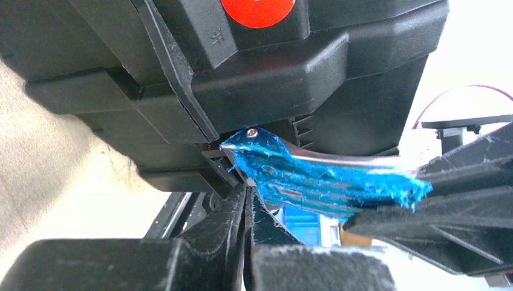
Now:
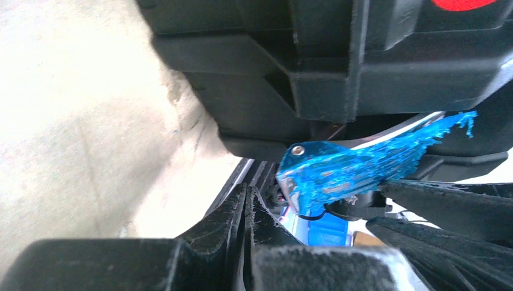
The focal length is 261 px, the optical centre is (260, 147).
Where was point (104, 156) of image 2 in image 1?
[24, 183]
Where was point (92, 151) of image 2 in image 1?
[10, 181]
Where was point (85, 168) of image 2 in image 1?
[4, 196]
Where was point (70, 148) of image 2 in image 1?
out of view
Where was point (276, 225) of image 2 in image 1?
on the gripper
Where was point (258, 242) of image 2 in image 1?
on the gripper
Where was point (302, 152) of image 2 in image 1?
moved
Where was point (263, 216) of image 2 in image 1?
on the gripper
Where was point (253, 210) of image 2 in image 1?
on the gripper
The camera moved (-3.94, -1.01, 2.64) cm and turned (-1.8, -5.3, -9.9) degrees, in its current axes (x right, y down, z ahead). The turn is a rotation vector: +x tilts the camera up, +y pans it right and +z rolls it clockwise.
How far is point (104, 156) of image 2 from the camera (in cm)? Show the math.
Match in image 1: (24, 183)
Lens distortion: small
Corrected for the turn = (24, 183) rotated by (1.8, 5.3, 9.9) degrees = (63, 136)
Disparity in x = 63 − 104 = -41 px
Pixels from centre = 63 − 260 = -197 px
Depth = (focal length × move right − pixels from centre × move ahead) / disparity = (261 × (-3.94) − (-197) × 2.64) / (-41) = (-1028.34 − (-520.08)) / (-41) = -508.26 / (-41) = 12.4 cm
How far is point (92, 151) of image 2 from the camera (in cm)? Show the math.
Match in image 1: (10, 181)
Lens distortion: small
Corrected for the turn = (10, 181) rotated by (1.8, 5.3, 9.9) degrees = (52, 132)
Disparity in x = 52 − 92 = -40 px
Pixels from centre = 52 − 260 = -208 px
Depth = (focal length × move right − pixels from centre × move ahead) / disparity = (261 × (-3.94) − (-208) × 2.64) / (-40) = (-1028.34 − (-549.12)) / (-40) = -479.22 / (-40) = 12.0 cm
